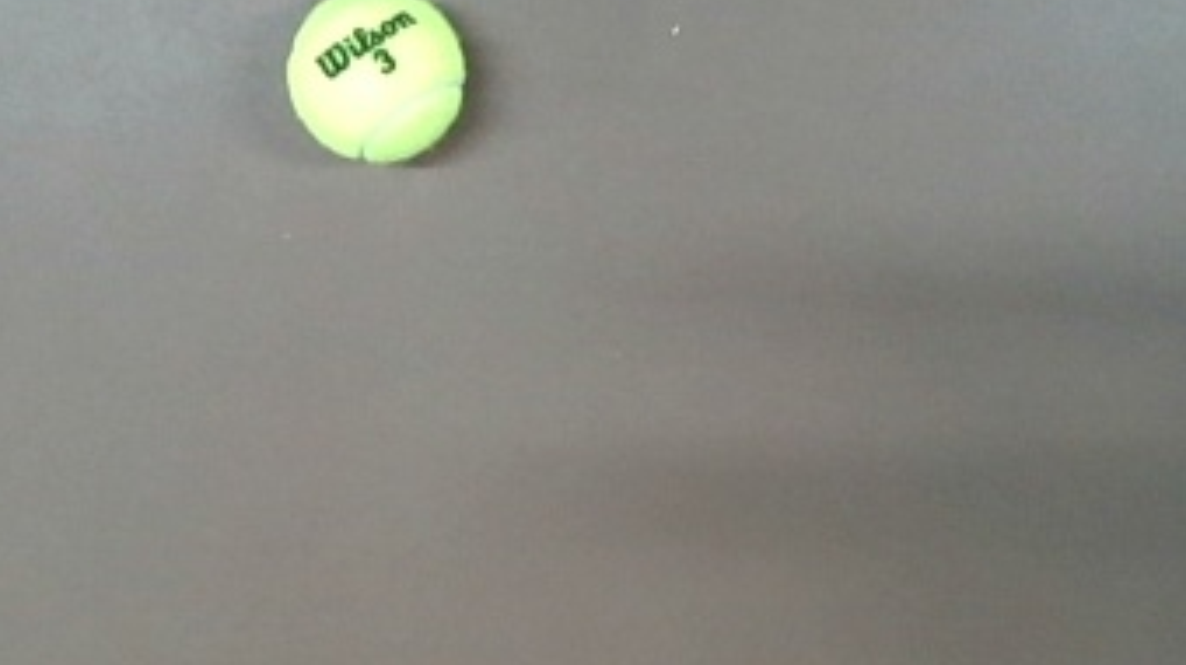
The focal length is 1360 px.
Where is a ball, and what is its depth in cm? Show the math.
Location: (376, 75)
Edges: (285, 73), (467, 73)
Size in the image = 467 - 285 = 182 px
Actual size ≈ 7.0 cm
Distance = focal length × actual size / size in the image = 1360 × 7.0 / 182 = 52.3 cm
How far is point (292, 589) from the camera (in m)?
0.61
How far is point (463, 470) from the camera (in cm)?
59.6
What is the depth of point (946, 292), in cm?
57.9
